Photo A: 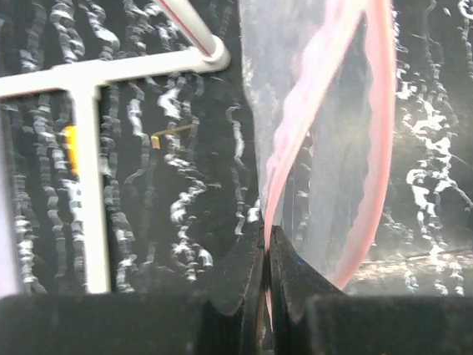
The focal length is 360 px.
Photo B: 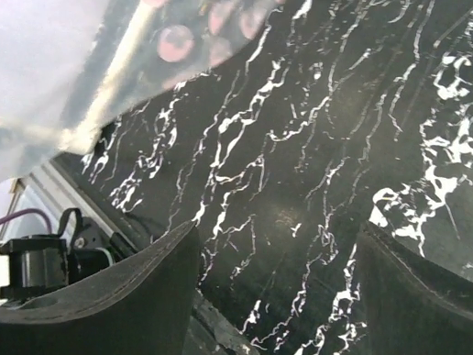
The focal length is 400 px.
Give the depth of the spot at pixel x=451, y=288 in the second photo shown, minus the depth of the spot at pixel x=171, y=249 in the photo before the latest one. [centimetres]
-43.3 centimetres.
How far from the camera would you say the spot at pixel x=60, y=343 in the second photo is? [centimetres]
~5.9 centimetres.
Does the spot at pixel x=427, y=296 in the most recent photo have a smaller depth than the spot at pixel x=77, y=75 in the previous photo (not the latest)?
Yes.
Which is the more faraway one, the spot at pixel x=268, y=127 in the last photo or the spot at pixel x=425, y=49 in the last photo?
The spot at pixel x=268, y=127 in the last photo.
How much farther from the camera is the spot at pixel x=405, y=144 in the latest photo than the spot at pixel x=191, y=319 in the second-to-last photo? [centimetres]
31.2 centimetres.
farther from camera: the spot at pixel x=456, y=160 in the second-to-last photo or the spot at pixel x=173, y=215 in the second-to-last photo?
The spot at pixel x=173, y=215 in the second-to-last photo.
